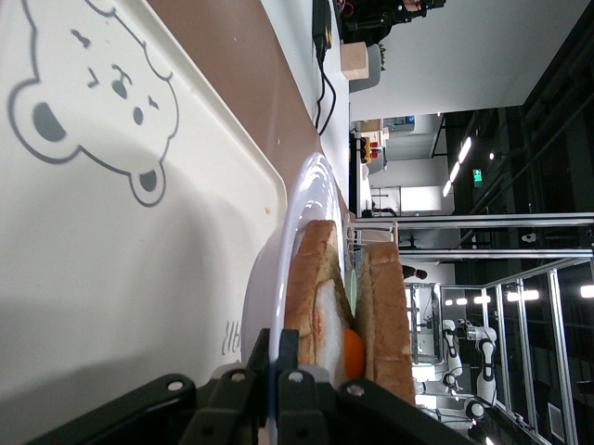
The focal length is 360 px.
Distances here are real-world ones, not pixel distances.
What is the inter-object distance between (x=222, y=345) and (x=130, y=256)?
144mm

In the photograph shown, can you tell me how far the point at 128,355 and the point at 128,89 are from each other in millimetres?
153

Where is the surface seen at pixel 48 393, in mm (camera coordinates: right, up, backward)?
(-109, -73, -155)

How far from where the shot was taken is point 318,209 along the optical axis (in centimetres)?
27.4

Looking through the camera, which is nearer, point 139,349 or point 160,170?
point 139,349

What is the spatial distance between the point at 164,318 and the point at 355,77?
1342 millimetres

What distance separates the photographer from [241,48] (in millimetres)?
381

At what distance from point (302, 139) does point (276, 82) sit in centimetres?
15.6

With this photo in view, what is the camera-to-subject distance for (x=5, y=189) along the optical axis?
14.0 cm

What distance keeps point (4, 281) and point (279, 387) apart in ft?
0.38

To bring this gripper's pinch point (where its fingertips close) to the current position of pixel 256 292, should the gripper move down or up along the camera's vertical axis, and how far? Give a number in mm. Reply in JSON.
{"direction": "up", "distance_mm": 27}

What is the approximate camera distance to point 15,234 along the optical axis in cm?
14.3

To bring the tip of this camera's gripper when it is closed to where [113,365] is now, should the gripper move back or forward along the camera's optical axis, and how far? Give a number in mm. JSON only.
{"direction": "forward", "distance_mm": 28}

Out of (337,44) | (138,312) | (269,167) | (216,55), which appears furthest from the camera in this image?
(337,44)

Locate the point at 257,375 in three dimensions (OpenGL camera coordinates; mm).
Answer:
(-14, -50, -121)

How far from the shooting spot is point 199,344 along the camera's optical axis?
0.28 meters

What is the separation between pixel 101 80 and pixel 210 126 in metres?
0.12

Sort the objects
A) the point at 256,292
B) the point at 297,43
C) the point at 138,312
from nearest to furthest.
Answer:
the point at 256,292 < the point at 138,312 < the point at 297,43

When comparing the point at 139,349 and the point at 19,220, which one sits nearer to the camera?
the point at 19,220

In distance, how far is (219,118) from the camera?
31.7 centimetres

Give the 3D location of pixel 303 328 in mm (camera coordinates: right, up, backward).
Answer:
(2, -48, -171)

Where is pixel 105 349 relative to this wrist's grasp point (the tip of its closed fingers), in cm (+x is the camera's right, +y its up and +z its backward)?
(-9.2, -0.3, -2.3)

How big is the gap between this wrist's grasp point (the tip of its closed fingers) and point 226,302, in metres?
0.17

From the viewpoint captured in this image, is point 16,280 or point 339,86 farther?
point 339,86

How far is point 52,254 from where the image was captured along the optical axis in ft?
0.52

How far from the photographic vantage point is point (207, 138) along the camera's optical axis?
30.0 cm

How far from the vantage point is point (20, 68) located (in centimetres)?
14.7
